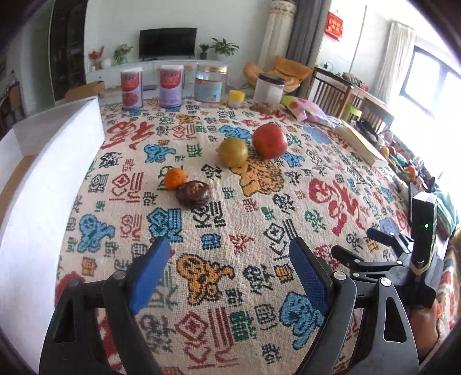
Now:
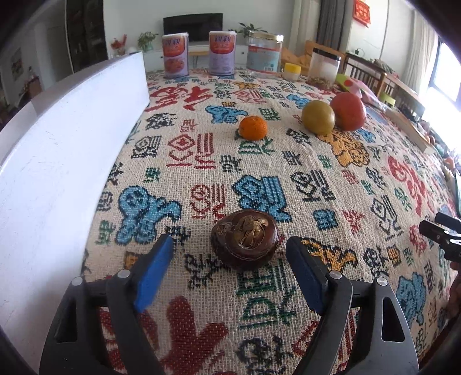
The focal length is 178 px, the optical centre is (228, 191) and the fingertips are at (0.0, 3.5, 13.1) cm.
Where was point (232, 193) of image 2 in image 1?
[146, 221]
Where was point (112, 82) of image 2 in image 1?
[72, 136]
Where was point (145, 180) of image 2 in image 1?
[95, 210]
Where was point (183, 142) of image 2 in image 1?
[122, 180]
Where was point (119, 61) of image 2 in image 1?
[77, 116]
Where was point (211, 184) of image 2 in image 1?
[134, 214]
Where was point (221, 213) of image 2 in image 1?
[137, 234]
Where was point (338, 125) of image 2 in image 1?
[259, 154]
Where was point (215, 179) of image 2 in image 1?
[138, 210]
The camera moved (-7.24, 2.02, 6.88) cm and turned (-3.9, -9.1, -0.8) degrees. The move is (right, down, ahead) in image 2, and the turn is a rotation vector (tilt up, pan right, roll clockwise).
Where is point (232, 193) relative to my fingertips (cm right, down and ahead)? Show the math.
Match in image 1: (146, 221)
Lens distortion: too large to triangulate
Depth by eye ≈ 15.0 cm
Right of the camera = (x − centre x) × depth / focal length = (232 − 228) × 15.0 / 178 = 0.3 cm
Down from the camera = (y − centre y) × depth / focal length = (193 − 191) × 15.0 / 178 = 0.2 cm
From the fingertips = (right, down, depth) − fingertips = (0.3, 0.2, 15.0) − (0.0, 3.5, 13.1) = (0.3, -3.3, 1.9) cm
Between the fingers? no
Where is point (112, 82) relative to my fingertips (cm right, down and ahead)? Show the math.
Match in image 1: (72, 136)
Lens distortion: too large to triangulate
Depth by eye ≈ 13.7 cm
Right of the camera ≈ -12.7 cm
Down from the camera ≈ -11.9 cm
From the fingertips = (right, down, depth) − fingertips = (-12.7, -11.9, 13.7) − (0.0, 3.5, 13.1) = (-12.7, -15.4, 0.6) cm
Between the fingers? no
